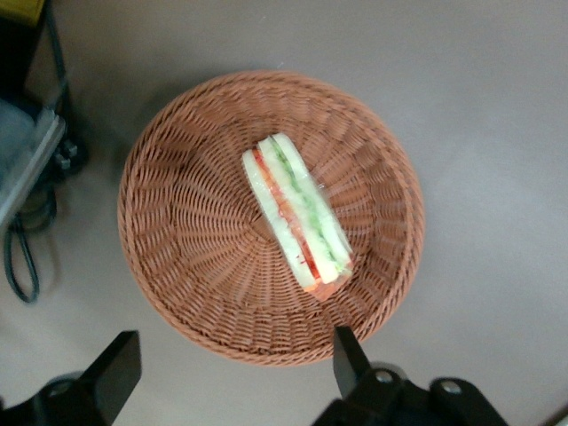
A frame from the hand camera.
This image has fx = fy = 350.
The object referred to as the sandwich is roughly 14.8 cm long.
The breadth of the sandwich is about 4.9 cm.
In camera coordinates, the sandwich has a depth of 27.3 cm.
The basket lies at roughly 37.5 cm from the camera.
